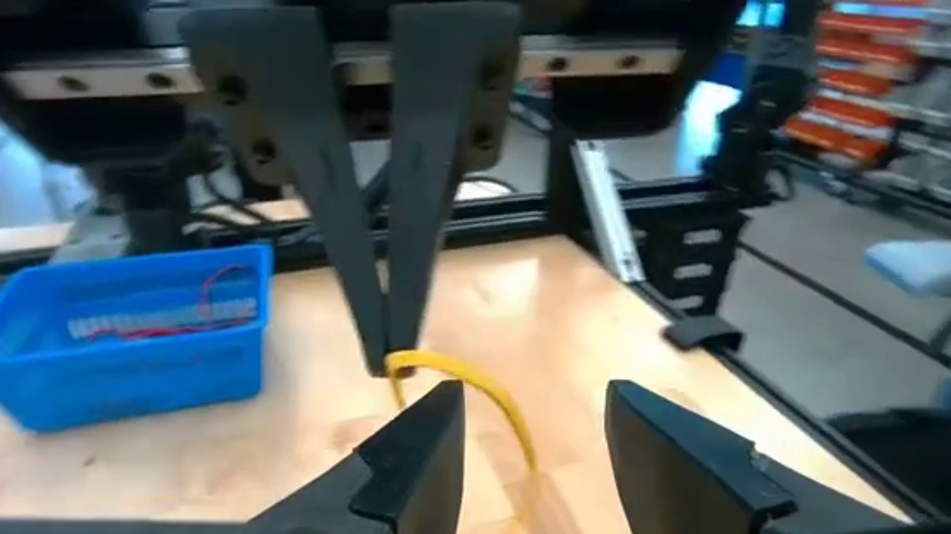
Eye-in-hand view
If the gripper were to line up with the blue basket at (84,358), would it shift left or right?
left
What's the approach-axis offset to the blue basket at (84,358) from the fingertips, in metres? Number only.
0.168
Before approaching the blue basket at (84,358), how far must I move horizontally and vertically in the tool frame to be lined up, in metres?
left 0.220 / down 0.063
